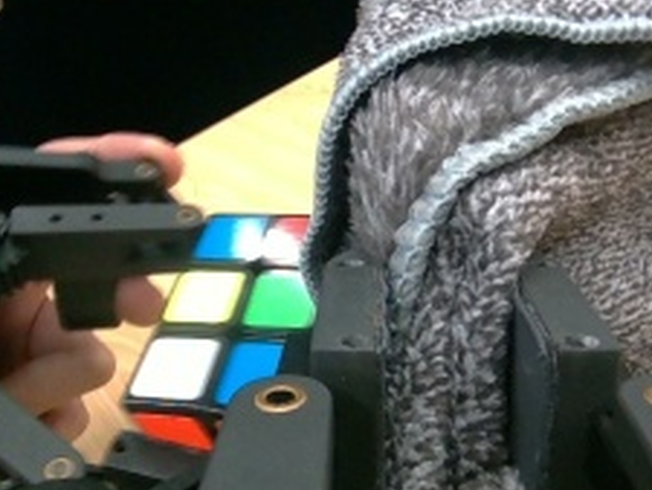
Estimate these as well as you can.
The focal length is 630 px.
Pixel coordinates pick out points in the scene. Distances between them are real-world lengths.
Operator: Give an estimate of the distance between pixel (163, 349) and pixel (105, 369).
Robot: 9.4 cm.
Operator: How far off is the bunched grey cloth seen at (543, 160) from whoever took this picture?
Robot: 8.7 cm.
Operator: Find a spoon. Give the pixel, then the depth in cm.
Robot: Not visible.
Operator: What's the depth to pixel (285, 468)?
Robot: 5.9 cm.
